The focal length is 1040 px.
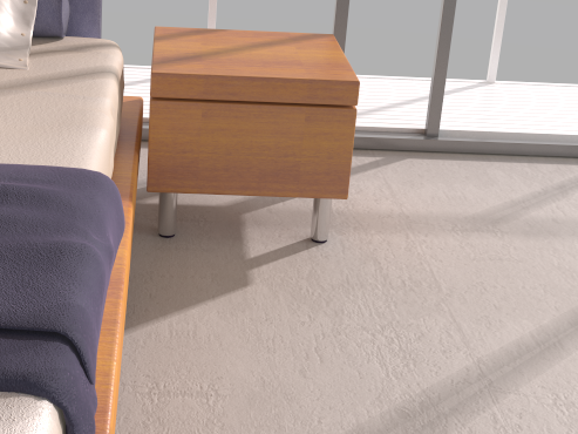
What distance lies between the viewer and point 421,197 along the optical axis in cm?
381

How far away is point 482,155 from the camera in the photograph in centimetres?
426

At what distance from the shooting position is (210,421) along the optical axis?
246 centimetres

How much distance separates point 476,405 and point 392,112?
2025mm

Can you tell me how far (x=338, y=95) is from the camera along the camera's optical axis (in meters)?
3.13

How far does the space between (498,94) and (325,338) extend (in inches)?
90.9

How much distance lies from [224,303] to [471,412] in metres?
0.76

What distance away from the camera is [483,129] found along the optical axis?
4.33 m

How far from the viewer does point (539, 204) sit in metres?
3.84

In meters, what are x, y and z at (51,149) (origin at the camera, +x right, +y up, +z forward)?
(-0.56, 0.16, 2.40)

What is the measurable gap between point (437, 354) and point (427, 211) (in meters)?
0.95

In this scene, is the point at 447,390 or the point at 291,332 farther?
the point at 291,332

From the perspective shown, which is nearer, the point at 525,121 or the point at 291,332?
the point at 291,332

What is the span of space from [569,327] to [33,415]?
1916 mm

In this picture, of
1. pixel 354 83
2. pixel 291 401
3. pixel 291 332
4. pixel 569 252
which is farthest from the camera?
pixel 569 252

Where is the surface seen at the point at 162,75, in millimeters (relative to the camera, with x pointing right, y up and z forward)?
(-375, 418, 3045)

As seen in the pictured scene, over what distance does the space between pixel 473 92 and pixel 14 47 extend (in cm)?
243

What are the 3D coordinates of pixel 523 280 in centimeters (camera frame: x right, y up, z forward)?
(71, -19, 327)

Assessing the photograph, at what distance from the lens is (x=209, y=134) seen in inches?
123

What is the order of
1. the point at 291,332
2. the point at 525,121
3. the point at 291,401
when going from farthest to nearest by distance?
the point at 525,121
the point at 291,332
the point at 291,401

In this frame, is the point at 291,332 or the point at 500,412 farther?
the point at 291,332

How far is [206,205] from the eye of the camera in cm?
358

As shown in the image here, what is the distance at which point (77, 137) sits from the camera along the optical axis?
2.49 m
